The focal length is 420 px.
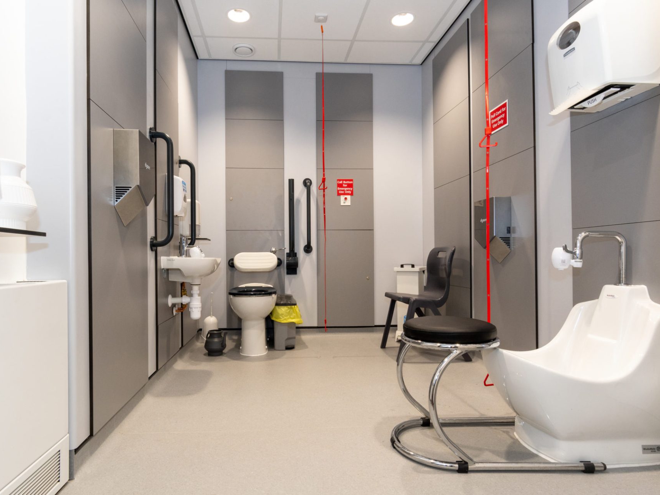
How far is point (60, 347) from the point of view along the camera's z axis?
4.66 ft

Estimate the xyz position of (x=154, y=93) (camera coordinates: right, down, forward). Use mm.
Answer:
(-1089, -952, 2579)

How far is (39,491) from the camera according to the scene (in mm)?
1283

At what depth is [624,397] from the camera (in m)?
1.47

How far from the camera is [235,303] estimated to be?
3.21 metres

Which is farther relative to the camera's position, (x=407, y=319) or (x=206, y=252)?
(x=206, y=252)

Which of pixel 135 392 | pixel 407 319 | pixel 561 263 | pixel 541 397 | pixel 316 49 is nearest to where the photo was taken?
pixel 541 397

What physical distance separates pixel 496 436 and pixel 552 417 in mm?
377

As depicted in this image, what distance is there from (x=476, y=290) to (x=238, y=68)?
3.08m

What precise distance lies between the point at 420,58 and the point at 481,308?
2.63 meters

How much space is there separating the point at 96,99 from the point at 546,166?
7.47 feet

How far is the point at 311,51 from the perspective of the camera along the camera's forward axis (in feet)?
13.3

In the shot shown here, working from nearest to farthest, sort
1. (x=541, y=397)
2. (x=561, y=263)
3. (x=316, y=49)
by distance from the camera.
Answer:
(x=541, y=397) → (x=561, y=263) → (x=316, y=49)

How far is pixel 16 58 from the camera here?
1.46 m

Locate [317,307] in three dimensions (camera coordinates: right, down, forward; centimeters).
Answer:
(-13, 60, 423)

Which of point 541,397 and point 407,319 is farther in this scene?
point 407,319

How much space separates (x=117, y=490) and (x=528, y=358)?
5.42 ft

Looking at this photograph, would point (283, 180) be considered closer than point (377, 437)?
No

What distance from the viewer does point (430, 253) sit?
12.0 ft

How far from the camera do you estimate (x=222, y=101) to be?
417 cm

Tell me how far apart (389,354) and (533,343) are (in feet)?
3.79

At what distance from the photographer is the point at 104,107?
1781mm

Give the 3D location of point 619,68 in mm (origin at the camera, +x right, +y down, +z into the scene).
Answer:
(1091, -676, 1619)
